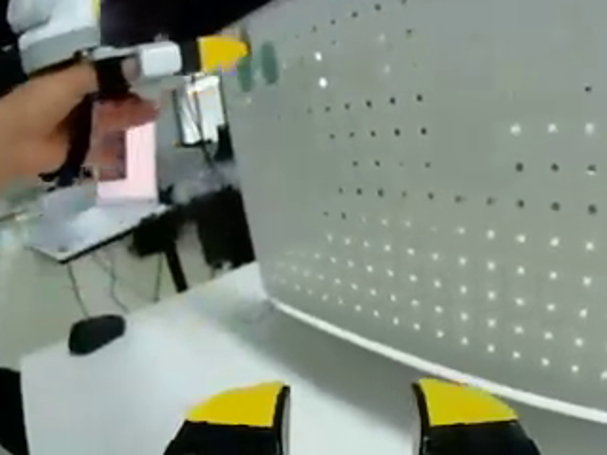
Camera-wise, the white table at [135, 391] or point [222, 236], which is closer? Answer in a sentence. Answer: The nearer one is the white table at [135, 391].
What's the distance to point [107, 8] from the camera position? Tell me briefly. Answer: Around 64.2 centimeters.
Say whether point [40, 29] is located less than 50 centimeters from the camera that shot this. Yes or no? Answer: Yes
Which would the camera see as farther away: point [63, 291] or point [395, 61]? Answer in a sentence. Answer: My answer is point [63, 291].
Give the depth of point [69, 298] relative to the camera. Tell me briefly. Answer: Close to 233.6 centimeters.
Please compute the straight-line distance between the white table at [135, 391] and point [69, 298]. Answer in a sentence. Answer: The distance is about 239.5 centimeters.
